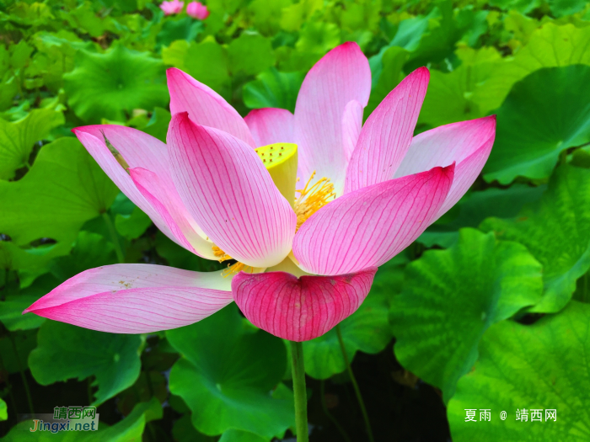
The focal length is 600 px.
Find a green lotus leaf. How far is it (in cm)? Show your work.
Pixel: (458, 304)
Endpoints: (403, 364), (514, 243)
Size in the image = √((514 - 403)² + (364 - 243)²) = 164 px
True size ≈ 11.1 cm
Depth = focal length · true size / size in the image = 600 · 11.1 / 164 = 40.6 cm
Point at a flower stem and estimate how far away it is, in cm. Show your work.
Pixel: (299, 391)
Endpoints: (295, 342), (303, 441)
Size in the image = √((303 - 295)² + (441 - 342)²) = 99 px
True size ≈ 4.8 cm
Depth = focal length · true size / size in the image = 600 · 4.8 / 99 = 29.1 cm
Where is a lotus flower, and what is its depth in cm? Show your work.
Pixel: (265, 205)
Endpoints: (29, 309), (494, 120)
Size in the image = √((494 - 29)² + (309 - 120)²) = 502 px
True size ≈ 22.4 cm
Depth = focal length · true size / size in the image = 600 · 22.4 / 502 = 26.8 cm
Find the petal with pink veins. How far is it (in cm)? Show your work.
Pixel: (134, 298)
Endpoints: (24, 311), (230, 293)
Size in the image = √((230 - 24)² + (311 - 293)²) = 207 px
True size ≈ 8.9 cm
Depth = focal length · true size / size in the image = 600 · 8.9 / 207 = 25.8 cm
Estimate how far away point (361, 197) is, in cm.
23.5
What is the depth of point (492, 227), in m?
0.437
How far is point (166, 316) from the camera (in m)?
0.257
